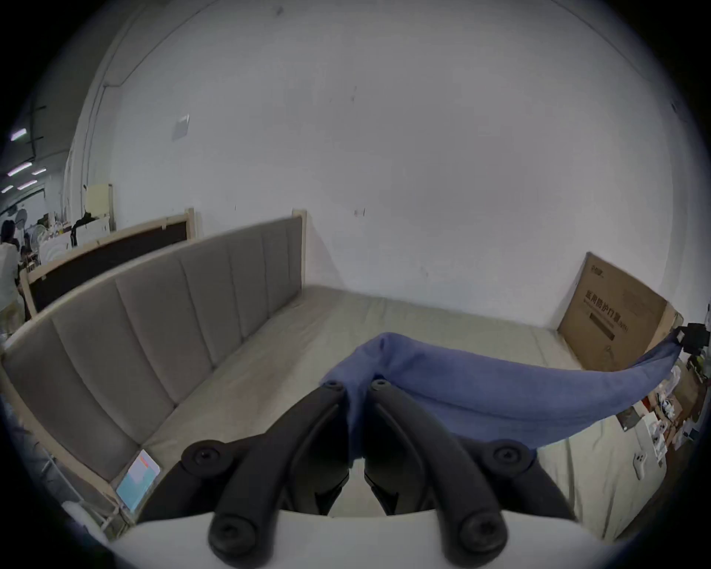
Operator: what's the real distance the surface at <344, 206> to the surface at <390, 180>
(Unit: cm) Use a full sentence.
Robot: The distance of the surface at <344, 206> from the surface at <390, 180> is about 23.5 cm.
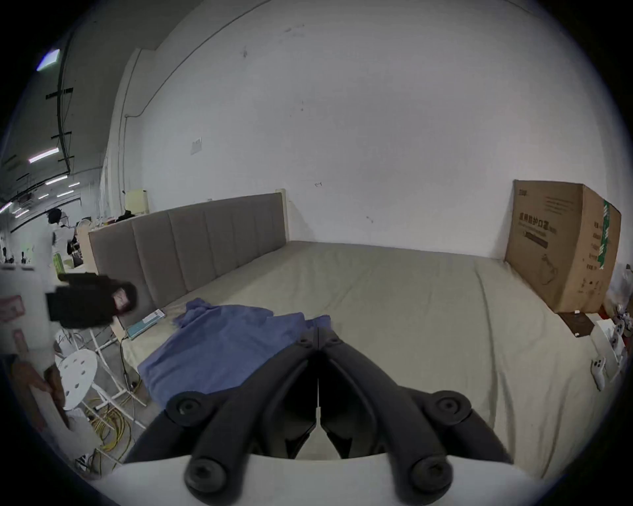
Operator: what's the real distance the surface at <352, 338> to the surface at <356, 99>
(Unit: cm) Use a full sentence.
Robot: The distance of the surface at <352, 338> from the surface at <356, 99> is about 123.6 cm.
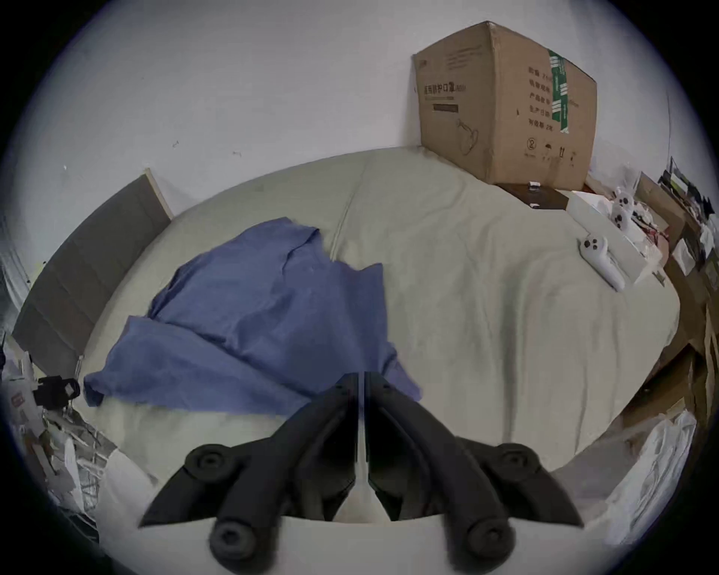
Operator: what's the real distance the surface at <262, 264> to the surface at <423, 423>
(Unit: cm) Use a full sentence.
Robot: The distance of the surface at <262, 264> from the surface at <423, 423> is about 34.4 cm.
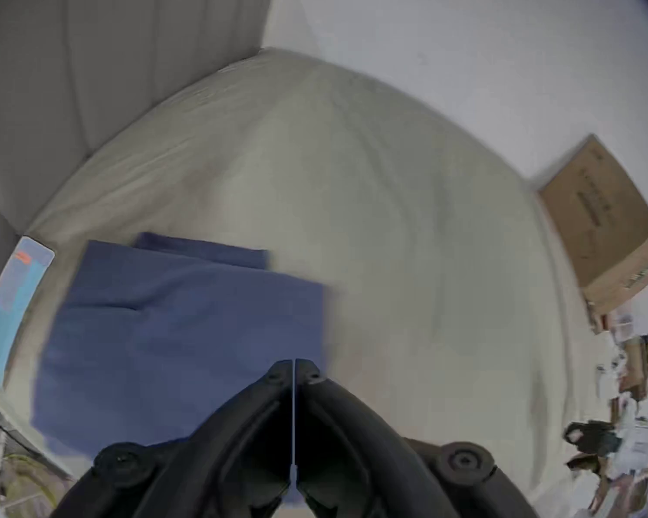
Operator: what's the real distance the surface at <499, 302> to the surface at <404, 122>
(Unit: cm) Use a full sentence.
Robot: The distance of the surface at <499, 302> from the surface at <404, 122> is about 50.0 cm.
